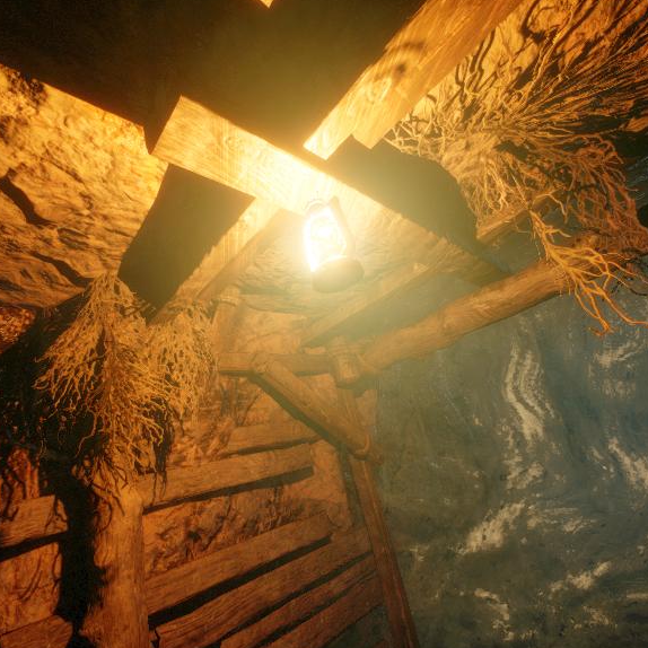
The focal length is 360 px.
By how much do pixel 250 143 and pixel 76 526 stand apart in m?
2.64

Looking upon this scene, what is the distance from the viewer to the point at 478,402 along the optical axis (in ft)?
27.3

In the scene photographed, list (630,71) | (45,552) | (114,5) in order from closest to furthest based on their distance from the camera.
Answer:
(114,5) < (630,71) < (45,552)

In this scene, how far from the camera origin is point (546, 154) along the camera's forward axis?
233cm

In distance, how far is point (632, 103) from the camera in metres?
2.31

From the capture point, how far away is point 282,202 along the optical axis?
1.79m

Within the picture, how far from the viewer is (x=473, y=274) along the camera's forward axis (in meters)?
3.29

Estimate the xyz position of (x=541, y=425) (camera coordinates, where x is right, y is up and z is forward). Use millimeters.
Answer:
(6157, -2895, 10434)

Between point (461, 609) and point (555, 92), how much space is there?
20.6ft

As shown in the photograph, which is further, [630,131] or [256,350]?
[256,350]

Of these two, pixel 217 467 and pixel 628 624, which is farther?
pixel 628 624

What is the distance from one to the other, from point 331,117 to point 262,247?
1112mm

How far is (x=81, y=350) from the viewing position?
2.30m

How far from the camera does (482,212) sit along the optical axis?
112 inches

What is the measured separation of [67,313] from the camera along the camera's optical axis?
2.61m

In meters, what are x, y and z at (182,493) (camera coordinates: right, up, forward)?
(-1.16, -1.40, 2.87)

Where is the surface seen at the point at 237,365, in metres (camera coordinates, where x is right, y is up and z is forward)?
(-0.85, -0.41, 3.49)

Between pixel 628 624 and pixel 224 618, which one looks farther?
pixel 628 624

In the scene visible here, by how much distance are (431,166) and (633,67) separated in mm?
1071

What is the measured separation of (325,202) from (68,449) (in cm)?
263

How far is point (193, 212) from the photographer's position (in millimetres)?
2358

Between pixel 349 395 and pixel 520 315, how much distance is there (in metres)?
4.06

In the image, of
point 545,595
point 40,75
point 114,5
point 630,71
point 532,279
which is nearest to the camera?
point 114,5
